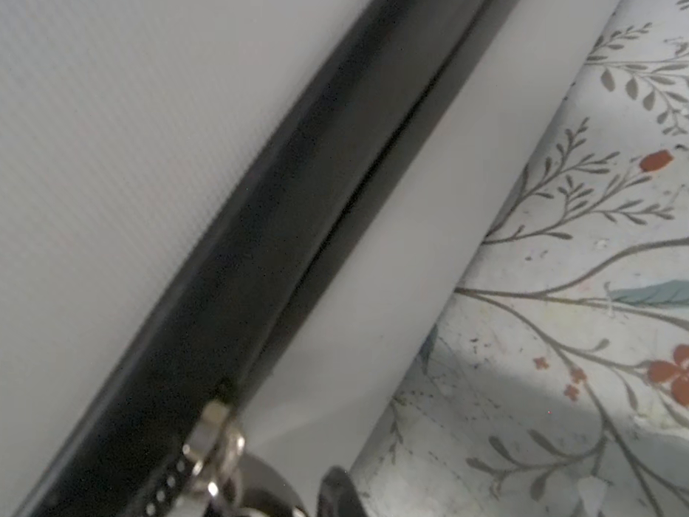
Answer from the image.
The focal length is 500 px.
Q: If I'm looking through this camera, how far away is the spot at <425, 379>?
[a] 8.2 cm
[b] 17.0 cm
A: [b]
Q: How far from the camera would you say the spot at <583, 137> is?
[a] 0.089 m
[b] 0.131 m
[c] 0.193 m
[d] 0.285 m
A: [c]
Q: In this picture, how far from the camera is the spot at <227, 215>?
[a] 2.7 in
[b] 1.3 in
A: [a]
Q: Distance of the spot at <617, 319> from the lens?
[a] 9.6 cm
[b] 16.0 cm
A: [b]
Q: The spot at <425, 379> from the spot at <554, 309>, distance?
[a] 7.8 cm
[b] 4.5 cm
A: [b]
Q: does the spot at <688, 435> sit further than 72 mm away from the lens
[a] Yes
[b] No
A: [a]
